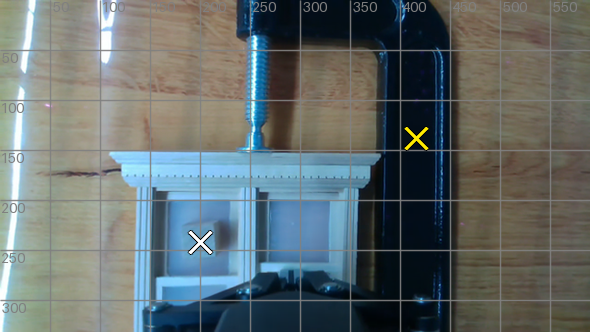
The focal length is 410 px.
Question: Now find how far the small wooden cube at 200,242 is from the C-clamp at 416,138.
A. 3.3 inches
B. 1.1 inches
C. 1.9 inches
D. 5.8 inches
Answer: D

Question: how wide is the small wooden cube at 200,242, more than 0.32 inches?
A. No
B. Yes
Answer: B

